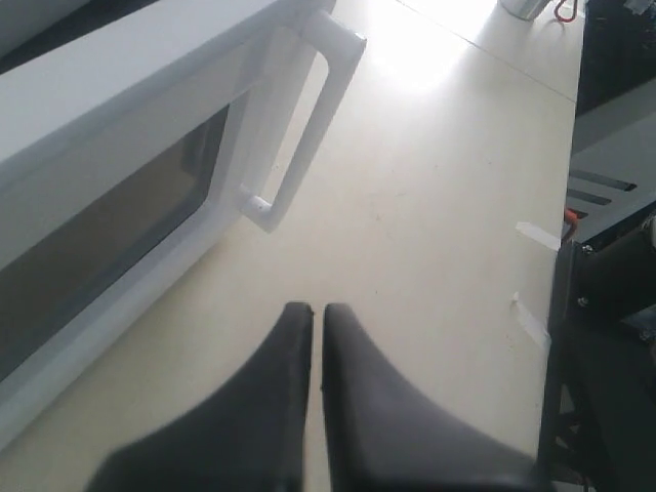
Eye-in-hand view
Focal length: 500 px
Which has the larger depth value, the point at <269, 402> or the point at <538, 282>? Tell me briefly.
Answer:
The point at <538, 282>, I'd say.
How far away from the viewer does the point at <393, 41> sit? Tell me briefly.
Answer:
27.2 inches or so.
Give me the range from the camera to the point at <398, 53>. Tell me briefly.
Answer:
26.7 inches from the camera.
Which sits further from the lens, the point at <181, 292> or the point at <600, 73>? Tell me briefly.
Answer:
Looks like the point at <600, 73>.
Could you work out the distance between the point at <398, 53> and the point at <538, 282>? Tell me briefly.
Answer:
Around 13.7 inches.
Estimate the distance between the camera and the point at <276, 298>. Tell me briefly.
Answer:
Roughly 16.9 inches from the viewpoint.
